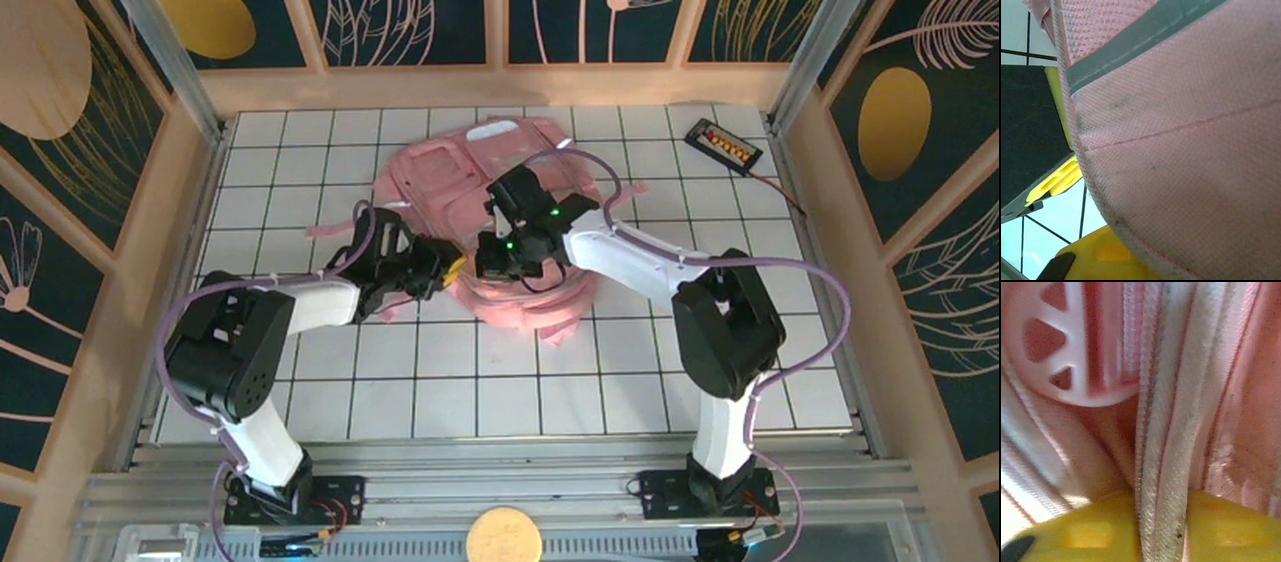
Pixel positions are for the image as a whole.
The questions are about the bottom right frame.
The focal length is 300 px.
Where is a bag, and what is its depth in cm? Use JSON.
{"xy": [1164, 439], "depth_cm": 8.0}
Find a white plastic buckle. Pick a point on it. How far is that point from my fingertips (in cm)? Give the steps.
Where the fingertips would meet: at (1159, 503), depth ≈ 9.4 cm
White plastic buckle: at (1077, 321), depth ≈ 7.4 cm
Ahead = object depth − fingertip depth = 7.4 − 9.4 = -2.0 cm
Right of the fingertips ≈ -2.1 cm
Down from the fingertips ≈ -5.2 cm
Distance = √(ahead² + right² + down²) = √((-2.0)² + (-2.1)² + (-5.2)²) = 6.0 cm
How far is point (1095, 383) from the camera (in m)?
0.082
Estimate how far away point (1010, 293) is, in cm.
7.0
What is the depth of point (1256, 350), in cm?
9.4
